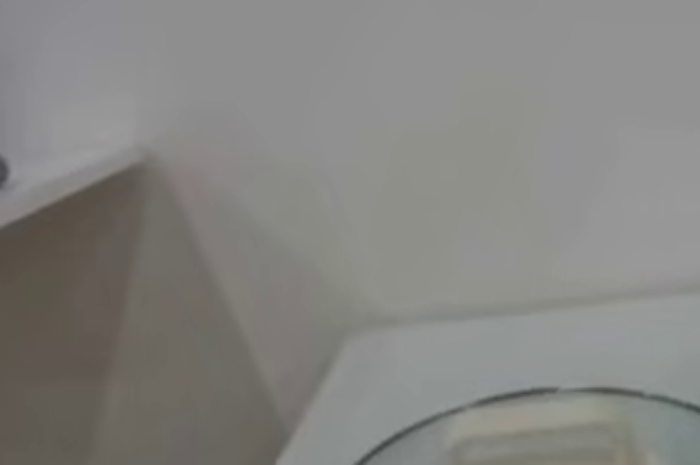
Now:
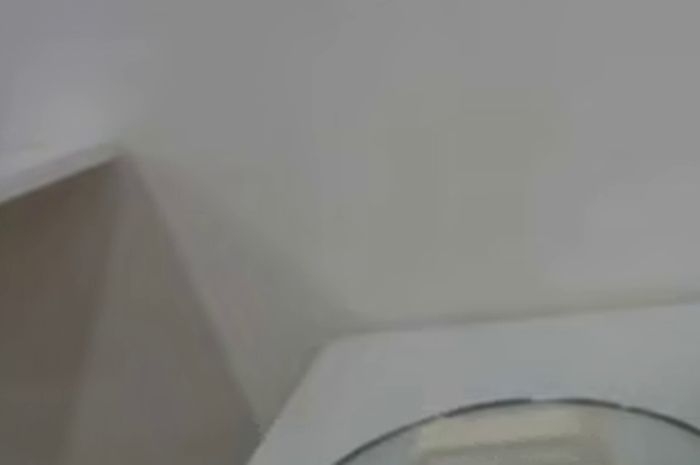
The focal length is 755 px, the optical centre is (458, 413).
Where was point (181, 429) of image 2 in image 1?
[207, 426]
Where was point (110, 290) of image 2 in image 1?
[137, 291]
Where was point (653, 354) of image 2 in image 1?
[670, 343]
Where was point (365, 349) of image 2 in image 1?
[388, 344]
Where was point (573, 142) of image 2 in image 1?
[588, 138]
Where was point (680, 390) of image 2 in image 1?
[698, 378]
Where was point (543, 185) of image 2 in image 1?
[560, 180]
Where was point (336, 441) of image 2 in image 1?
[365, 433]
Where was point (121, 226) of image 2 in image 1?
[148, 229]
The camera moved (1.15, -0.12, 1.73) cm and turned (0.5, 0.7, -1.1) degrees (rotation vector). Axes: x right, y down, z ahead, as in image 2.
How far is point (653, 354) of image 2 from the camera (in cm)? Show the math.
Match in image 1: (670, 343)
Lens distortion: small
With the camera's turn undone = (670, 343) rotated by (-0.5, -0.7, 1.1) degrees = (661, 354)
Shift in x = 661 − 653 = 8 px, too small to triangulate
Estimated depth ≈ 56.1 cm
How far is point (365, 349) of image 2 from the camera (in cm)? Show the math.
Match in image 1: (388, 344)
Lens distortion: small
With the camera's turn undone = (388, 344) rotated by (-0.5, -0.7, 1.1) degrees = (380, 349)
Shift in x = 380 − 365 = 15 px
Pixels from centre = 380 − 458 = -78 px
Depth = (focal length × move right − pixels from centre × move ahead) ÷ shift = (755 × 1.15 − (-78) × 1.73) ÷ 15 = (868.25 − (-134.94)) ÷ 15 = 1003.19 ÷ 15 = 66.9 cm
